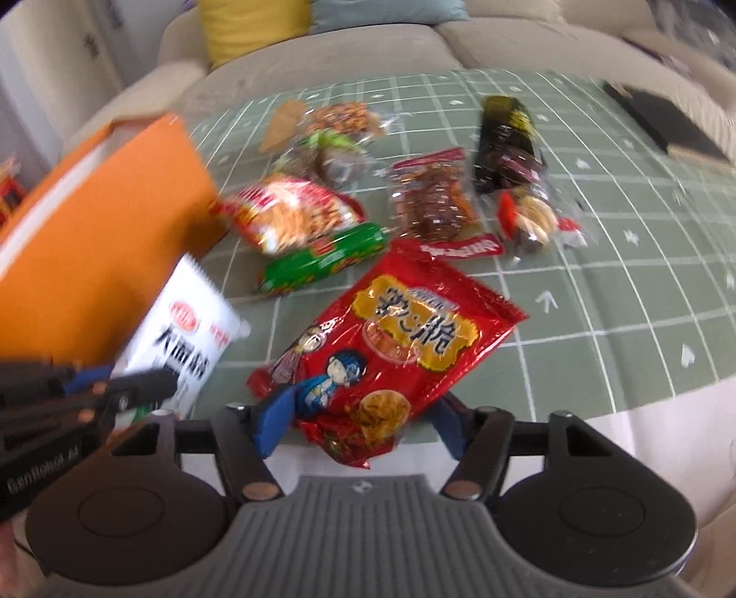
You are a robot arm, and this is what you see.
Input: How far is pixel x=550, y=198 from pixel x=352, y=395?
(A) 17.1 centimetres (B) 27.6 centimetres
Output: A
Input: Measure pixel x=636, y=452 to pixel x=531, y=304, straight line.
(A) 2.1 centimetres (B) 10.6 centimetres (C) 6.2 centimetres (D) 3.6 centimetres
Output: B
Input: What distance separates pixel x=636, y=452 from the camera?
(A) 3.8 centimetres (B) 22.3 centimetres (C) 12.3 centimetres (D) 6.8 centimetres
Output: C
Input: Work out how far pixel x=164, y=48 is from the camera's viewpoint.
(A) 28.8 centimetres (B) 85.6 centimetres (C) 16.7 centimetres (D) 49.6 centimetres
Output: B
Input: Length of the straight line joining pixel x=595, y=367 and pixel x=164, y=48?
(A) 152.1 centimetres (B) 328.5 centimetres (C) 70.4 centimetres (D) 709.9 centimetres
Output: A
